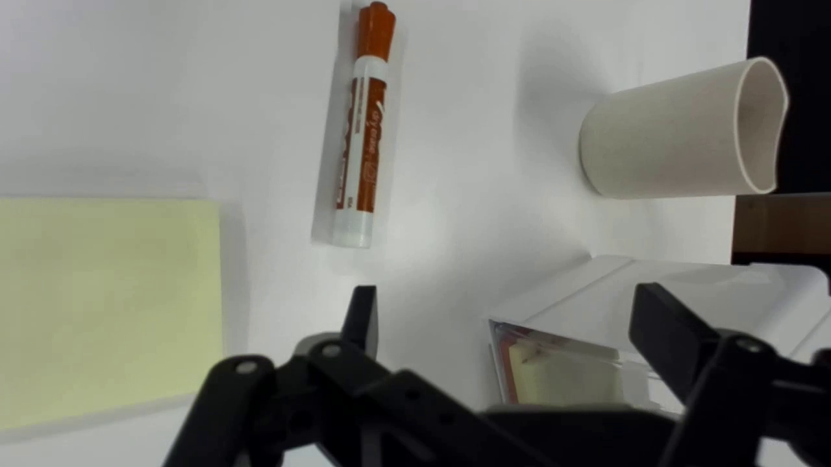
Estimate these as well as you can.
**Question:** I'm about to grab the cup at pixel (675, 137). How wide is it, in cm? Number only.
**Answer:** 7.4

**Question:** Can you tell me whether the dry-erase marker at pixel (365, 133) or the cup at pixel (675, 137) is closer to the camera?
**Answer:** dry-erase marker

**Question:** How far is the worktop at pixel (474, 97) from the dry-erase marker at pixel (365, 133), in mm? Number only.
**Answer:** 91

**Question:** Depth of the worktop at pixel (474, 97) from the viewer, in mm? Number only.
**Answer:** 282

